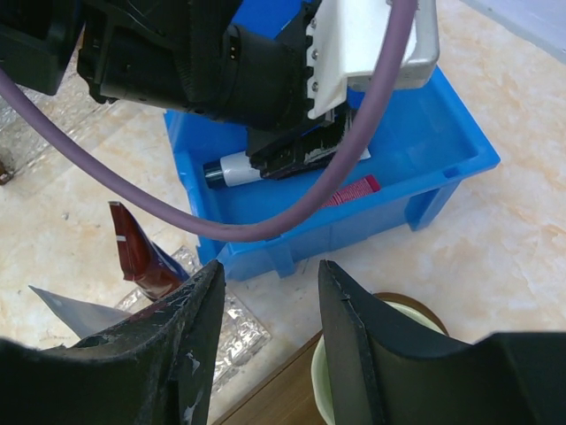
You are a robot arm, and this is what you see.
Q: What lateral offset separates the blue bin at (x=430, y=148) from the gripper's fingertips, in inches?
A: Right: 5.4 in.
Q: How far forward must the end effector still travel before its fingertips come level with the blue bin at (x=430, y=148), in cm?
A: 19.0 cm.
